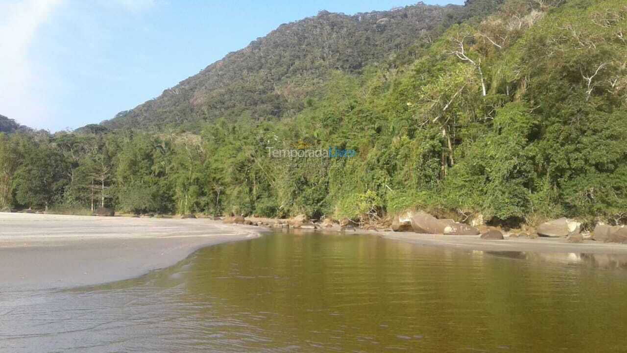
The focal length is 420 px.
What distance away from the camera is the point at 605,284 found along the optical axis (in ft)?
32.4

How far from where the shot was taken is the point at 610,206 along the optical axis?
2039 cm

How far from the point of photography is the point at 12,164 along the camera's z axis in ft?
189

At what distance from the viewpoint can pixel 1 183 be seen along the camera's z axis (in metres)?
56.2

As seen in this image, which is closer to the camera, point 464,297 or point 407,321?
point 407,321

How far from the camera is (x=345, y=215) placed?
1302 inches

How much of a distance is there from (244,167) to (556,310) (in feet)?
137

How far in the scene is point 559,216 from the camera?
22375 millimetres

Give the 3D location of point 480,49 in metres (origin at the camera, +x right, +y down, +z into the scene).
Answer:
(13.16, -9.96, 33.12)

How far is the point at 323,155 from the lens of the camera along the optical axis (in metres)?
39.2

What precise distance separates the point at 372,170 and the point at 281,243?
15.0 m

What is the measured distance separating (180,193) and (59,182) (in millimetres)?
20375

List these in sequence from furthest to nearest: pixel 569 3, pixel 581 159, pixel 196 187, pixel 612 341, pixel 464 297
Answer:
pixel 196 187 > pixel 569 3 > pixel 581 159 > pixel 464 297 > pixel 612 341

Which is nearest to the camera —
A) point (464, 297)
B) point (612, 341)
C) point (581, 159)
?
point (612, 341)

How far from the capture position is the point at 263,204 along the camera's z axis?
44438mm

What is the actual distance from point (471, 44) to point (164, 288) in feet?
110

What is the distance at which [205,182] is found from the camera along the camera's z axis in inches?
2048

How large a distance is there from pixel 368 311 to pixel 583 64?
69.6 feet

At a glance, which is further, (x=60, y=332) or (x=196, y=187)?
(x=196, y=187)

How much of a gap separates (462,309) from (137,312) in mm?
5711

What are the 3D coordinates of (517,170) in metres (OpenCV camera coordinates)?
(11.24, -0.31, 23.20)

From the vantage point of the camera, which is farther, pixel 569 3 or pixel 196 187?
pixel 196 187

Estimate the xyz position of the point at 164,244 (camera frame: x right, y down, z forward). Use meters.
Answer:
(-5.77, 2.64, 16.30)
